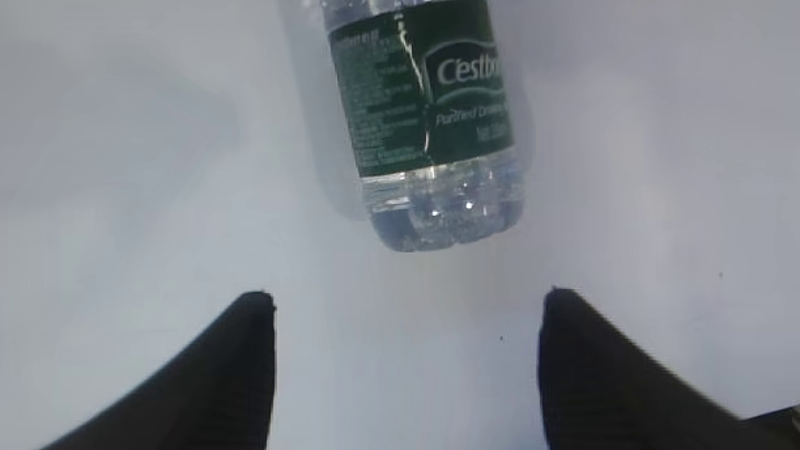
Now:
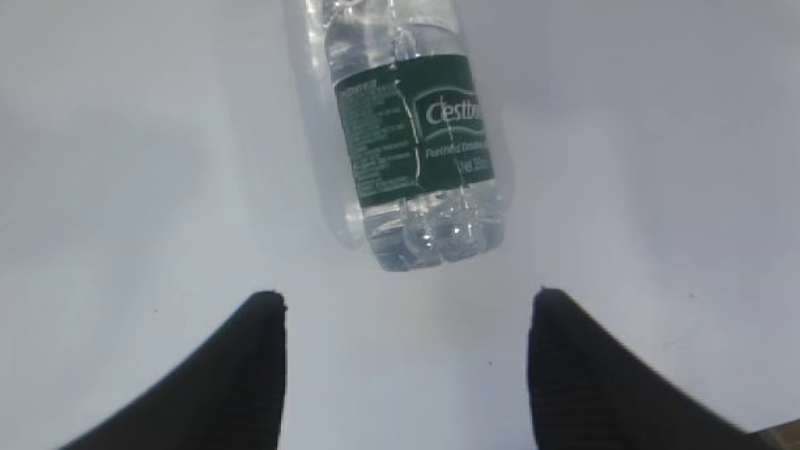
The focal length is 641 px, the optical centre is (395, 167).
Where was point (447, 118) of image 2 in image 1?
[462, 77]
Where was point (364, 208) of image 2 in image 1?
[364, 178]
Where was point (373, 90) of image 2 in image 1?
[374, 44]
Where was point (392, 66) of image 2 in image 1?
[398, 13]
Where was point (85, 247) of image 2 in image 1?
[48, 216]
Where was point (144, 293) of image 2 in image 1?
[117, 267]
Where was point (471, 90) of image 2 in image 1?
[490, 42]
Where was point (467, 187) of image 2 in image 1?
[483, 158]
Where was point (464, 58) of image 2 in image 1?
[482, 1]
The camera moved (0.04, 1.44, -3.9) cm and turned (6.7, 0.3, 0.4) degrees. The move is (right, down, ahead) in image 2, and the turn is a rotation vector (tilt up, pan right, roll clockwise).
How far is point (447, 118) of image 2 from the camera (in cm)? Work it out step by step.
Match in image 1: (462, 77)
Lens distortion: small
Without the rotation = (462, 77) rotated by (-6.7, -0.3, -0.4) degrees = (458, 152)
Disparity in y = 152 - 118 = 34 px
Pixels from centre = 152 - 167 = -15 px
Depth = (focal length * move down - pixels from centre * move ahead) / disparity = (641 * 1.44 - (-15) * (-3.9)) / 34 = (923.04 - 58.5) / 34 = 864.54 / 34 = 25.4 cm
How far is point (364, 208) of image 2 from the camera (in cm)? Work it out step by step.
Match in image 1: (364, 178)
Lens distortion: small
Without the rotation = (364, 178) rotated by (-6.7, -0.3, -0.4) degrees = (361, 254)
Disparity in y = 254 - 208 = 46 px
Pixels from centre = 254 - 167 = 87 px
Depth = (focal length * move down - pixels from centre * move ahead) / disparity = (641 * 1.44 - 87 * (-3.9)) / 46 = (923.04 - (-339.3)) / 46 = 1262.34 / 46 = 27.4 cm
